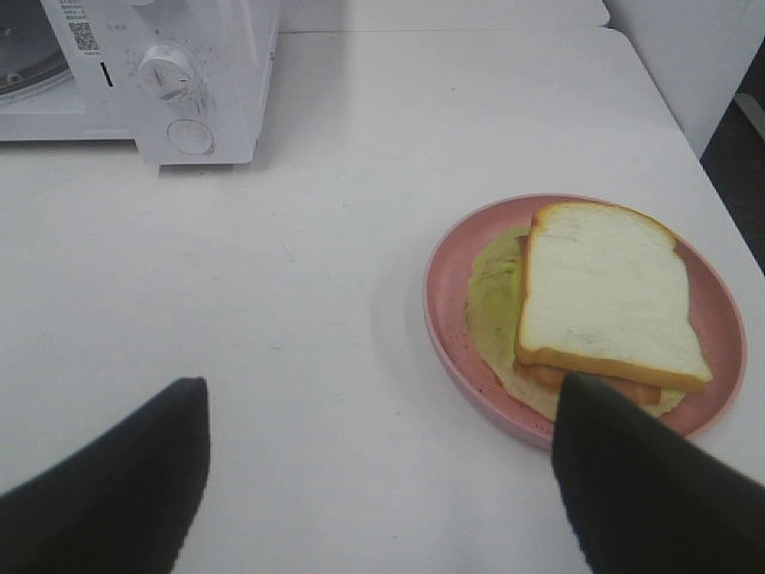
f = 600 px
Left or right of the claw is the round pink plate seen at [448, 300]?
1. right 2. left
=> 1.
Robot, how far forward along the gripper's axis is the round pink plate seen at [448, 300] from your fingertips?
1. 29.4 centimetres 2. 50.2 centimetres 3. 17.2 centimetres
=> 1.
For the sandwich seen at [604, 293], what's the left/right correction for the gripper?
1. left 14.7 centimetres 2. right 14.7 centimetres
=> 2.
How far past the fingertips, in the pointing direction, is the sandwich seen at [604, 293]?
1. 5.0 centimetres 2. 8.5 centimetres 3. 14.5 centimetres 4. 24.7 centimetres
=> 4.
